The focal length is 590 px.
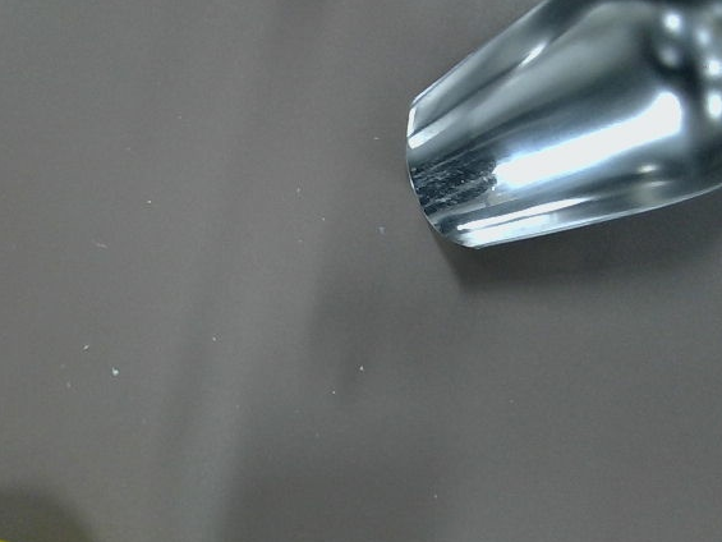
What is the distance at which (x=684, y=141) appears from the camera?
234 millimetres

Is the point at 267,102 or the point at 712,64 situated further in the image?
the point at 267,102

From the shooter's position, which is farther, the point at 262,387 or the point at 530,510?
the point at 262,387

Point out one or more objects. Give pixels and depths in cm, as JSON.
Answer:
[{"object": "shiny metal scoop", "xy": [575, 122], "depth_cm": 24.5}]

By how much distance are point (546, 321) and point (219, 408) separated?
15.3 cm

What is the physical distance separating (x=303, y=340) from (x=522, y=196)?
0.116 metres

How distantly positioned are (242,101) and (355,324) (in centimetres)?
12.2

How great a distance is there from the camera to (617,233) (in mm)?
256

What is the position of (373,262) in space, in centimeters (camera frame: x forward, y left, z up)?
(27.1, -0.6, 0.4)

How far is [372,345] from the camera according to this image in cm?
26.7

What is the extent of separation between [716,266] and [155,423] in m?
0.258

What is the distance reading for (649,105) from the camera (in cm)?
23.9

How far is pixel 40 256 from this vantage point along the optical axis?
0.971ft

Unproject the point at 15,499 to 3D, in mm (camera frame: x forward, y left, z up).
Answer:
(286, 169, -112)

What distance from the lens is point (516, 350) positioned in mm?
258

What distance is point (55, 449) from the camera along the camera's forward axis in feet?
0.938

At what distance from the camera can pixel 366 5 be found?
283mm

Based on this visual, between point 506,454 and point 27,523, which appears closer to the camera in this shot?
point 506,454
